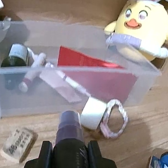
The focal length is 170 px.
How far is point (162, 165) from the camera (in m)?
0.16
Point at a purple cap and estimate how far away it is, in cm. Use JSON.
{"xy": [69, 126], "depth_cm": 13.3}
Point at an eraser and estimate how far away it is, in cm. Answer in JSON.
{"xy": [17, 144], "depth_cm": 17.4}
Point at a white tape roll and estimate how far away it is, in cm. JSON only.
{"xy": [93, 114], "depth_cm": 20.5}
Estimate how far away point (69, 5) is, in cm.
38.9
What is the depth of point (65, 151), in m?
0.11
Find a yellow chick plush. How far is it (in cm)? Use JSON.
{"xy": [143, 32], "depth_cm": 35.7}
